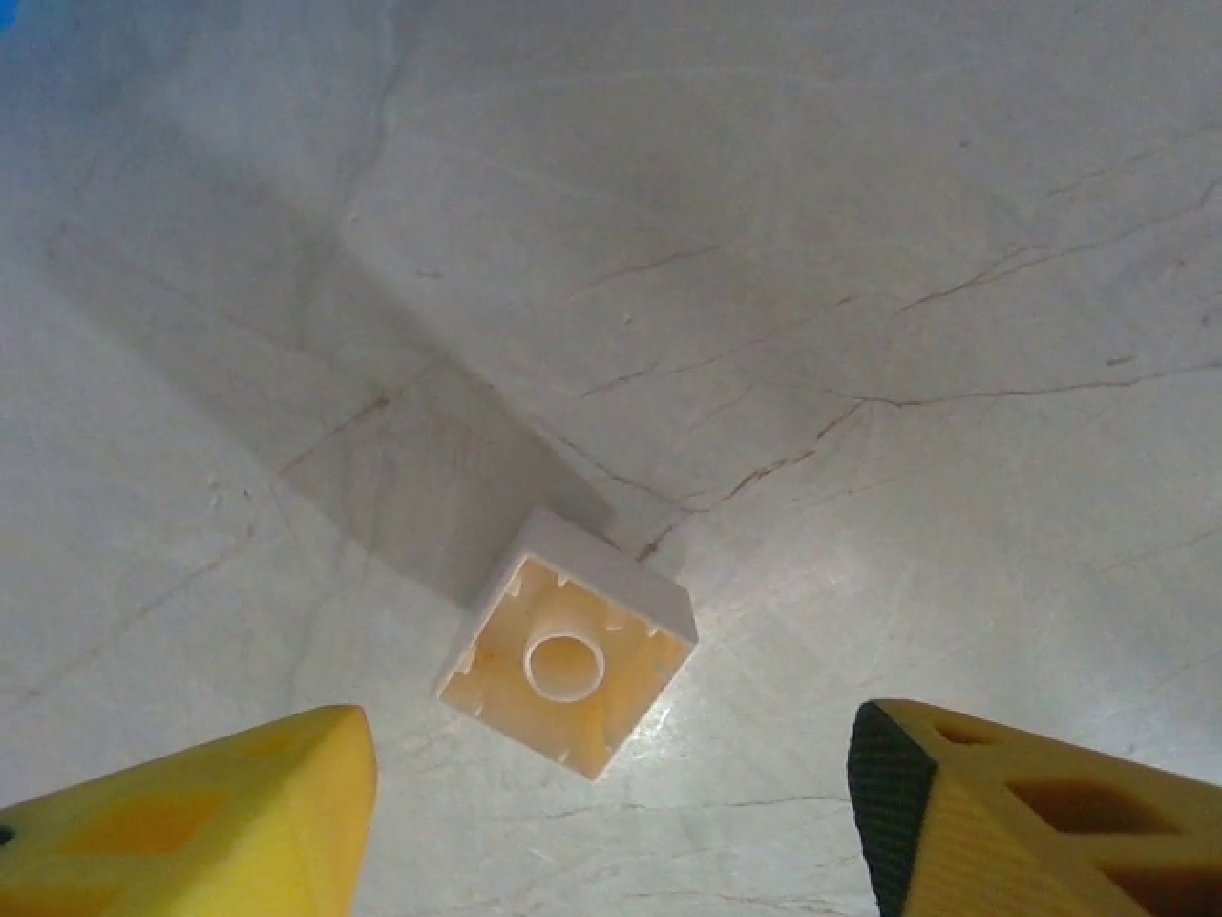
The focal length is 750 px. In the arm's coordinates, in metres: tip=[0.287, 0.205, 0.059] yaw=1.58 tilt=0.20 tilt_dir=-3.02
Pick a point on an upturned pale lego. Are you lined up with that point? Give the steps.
Upturned pale lego: pixel (568, 665)
Spot straight below the gripper: (617, 642)
Gap right in the image ≈ -0.008 m
Gap up in the image ≈ -0.005 m
Image right, in the arm's axes = (cos(yaw), sin(yaw)) = (cos(1.58), sin(1.58)) = (-0.009, 1.000)
Image up, in the arm's axes = (-sin(yaw), cos(yaw)) = (-1.000, -0.009)
Move = gap right × image right + gap up × image up = -0.008 × (-0.009, 1.000) + (-0.005) × (-1.000, -0.009) = (0.005, -0.008) m
Target = tip + move = (0.287, 0.205) + (0.005, -0.008) = (0.292, 0.197) m
Distance to move = √(0.005² + (-0.008)²) = 0.009 m
Lined up (within 0.02 m)? 0.009 < 0.02, so yes
